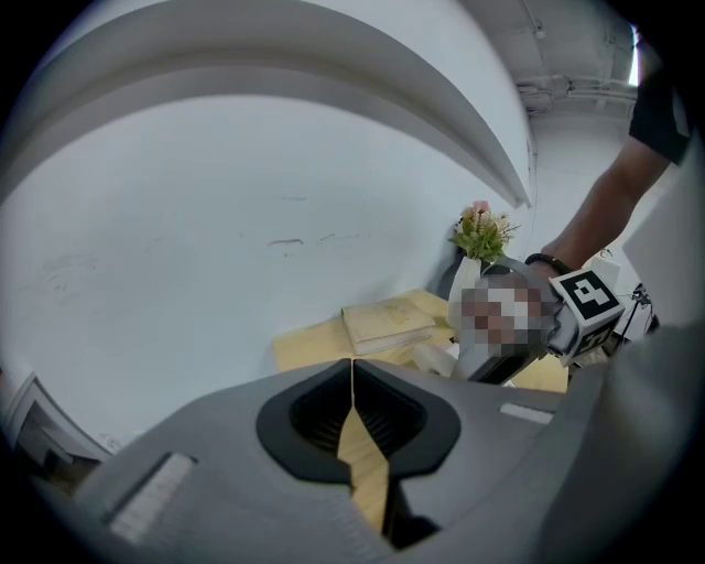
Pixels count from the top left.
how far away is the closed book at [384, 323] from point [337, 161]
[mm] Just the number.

435

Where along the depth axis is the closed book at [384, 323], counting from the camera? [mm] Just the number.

422

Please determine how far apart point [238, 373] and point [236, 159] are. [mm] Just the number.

544

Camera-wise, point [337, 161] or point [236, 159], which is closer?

point [236, 159]

